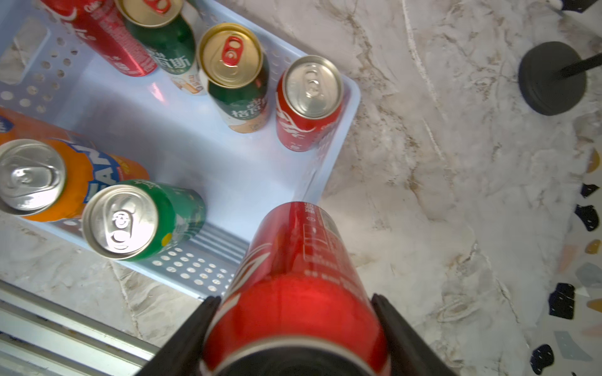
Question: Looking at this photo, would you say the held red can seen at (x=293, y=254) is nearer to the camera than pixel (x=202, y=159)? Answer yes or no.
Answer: yes

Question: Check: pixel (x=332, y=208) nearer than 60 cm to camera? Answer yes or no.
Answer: yes

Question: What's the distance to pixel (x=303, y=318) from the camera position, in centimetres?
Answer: Roughly 6.1 cm from the viewpoint.

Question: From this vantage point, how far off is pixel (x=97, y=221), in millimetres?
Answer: 163 mm from the camera.

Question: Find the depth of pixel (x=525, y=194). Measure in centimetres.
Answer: About 34.2 cm.

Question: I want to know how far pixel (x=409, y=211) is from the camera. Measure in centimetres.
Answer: Roughly 31.7 cm.

